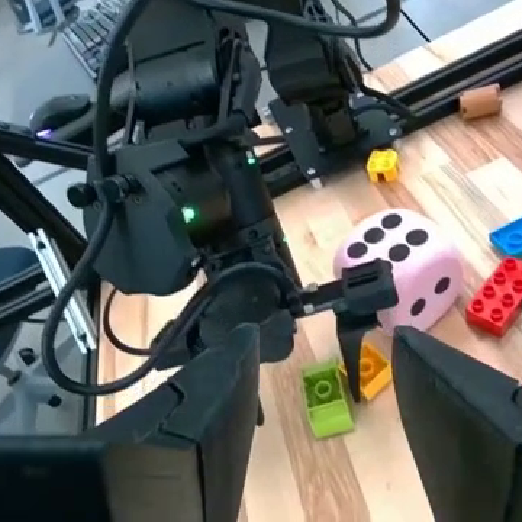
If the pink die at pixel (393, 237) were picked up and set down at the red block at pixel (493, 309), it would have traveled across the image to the right.
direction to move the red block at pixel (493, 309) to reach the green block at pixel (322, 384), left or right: left
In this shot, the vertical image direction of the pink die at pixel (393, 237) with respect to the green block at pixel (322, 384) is up.
